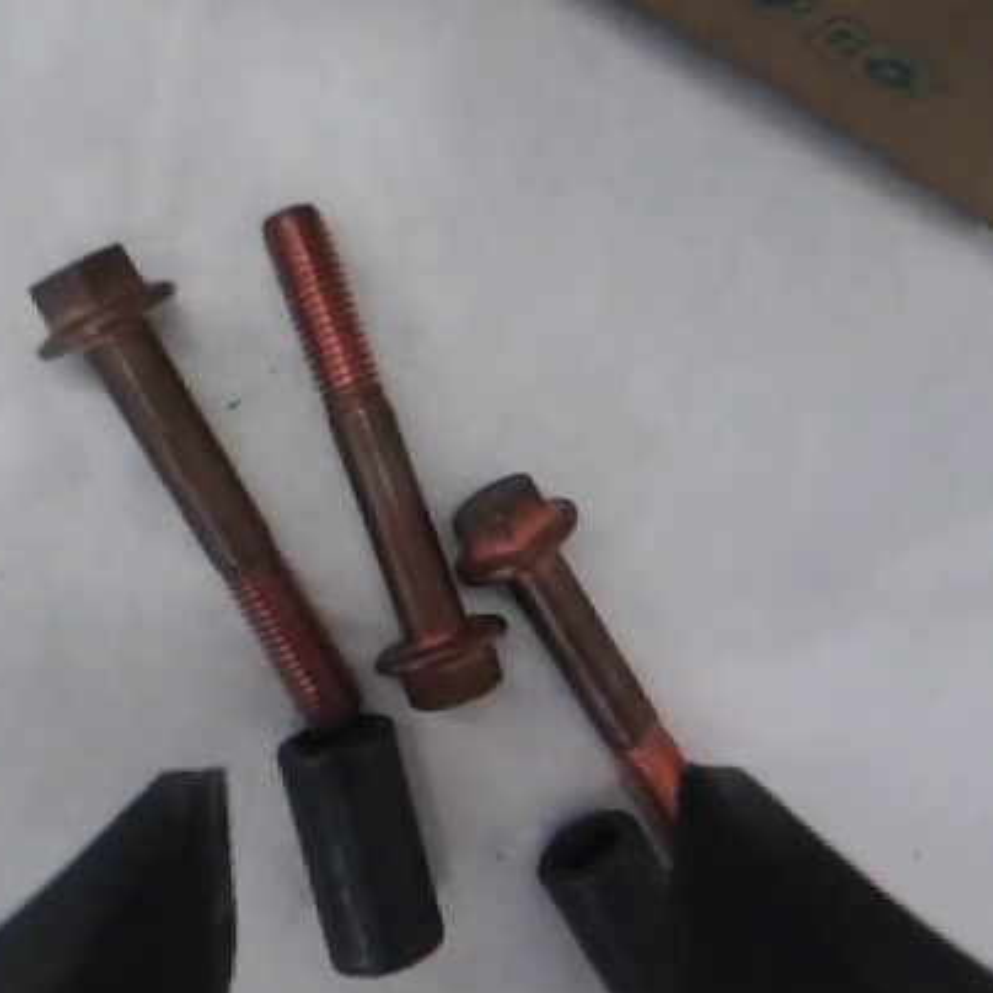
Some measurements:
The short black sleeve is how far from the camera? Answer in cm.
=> 17.1 cm, roughly.
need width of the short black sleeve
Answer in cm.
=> Probably around 1.7 cm.
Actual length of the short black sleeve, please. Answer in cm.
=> Looks like 3.7 cm.
